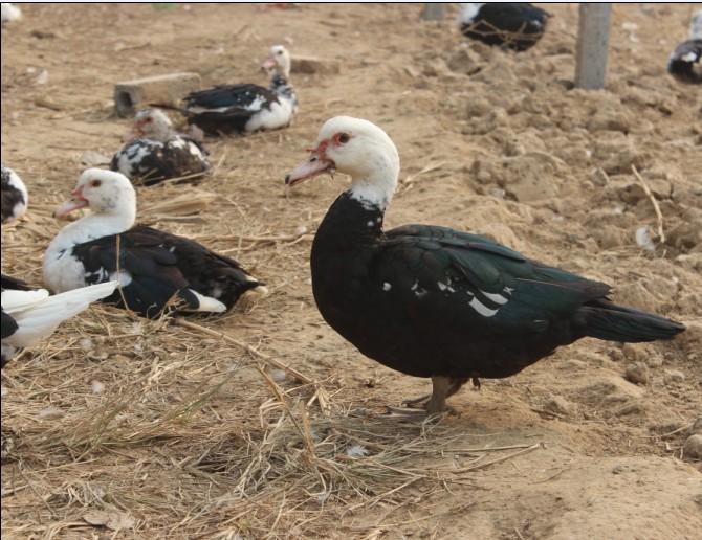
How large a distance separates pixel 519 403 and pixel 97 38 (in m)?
9.21

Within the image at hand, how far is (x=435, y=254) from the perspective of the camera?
389 centimetres

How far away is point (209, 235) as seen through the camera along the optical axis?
6230mm

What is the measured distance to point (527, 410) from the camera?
4.23m

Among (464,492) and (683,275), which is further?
(683,275)

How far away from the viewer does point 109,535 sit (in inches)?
124

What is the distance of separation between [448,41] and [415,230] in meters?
8.51

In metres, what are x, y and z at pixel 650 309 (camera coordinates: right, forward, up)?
(1.53, 5.13, -0.20)

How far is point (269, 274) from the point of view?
5.81 metres

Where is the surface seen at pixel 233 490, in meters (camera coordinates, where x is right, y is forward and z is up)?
(-0.41, 3.47, -0.77)

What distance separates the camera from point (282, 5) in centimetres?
1395

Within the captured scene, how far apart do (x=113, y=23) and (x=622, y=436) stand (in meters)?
10.3

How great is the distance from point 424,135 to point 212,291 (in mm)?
3589

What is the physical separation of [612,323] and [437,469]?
892mm

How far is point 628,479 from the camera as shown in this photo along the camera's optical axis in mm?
3434

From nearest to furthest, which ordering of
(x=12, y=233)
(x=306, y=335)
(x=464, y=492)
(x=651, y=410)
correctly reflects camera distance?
(x=464, y=492) → (x=651, y=410) → (x=306, y=335) → (x=12, y=233)

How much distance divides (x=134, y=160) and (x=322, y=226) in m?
3.52

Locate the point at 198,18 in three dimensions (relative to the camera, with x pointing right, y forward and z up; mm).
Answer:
(-2001, 13125, 3308)

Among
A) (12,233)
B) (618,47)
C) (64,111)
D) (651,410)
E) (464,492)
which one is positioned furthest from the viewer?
(618,47)

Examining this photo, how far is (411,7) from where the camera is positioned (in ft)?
47.5

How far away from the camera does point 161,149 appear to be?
729 centimetres

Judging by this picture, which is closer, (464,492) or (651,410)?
(464,492)
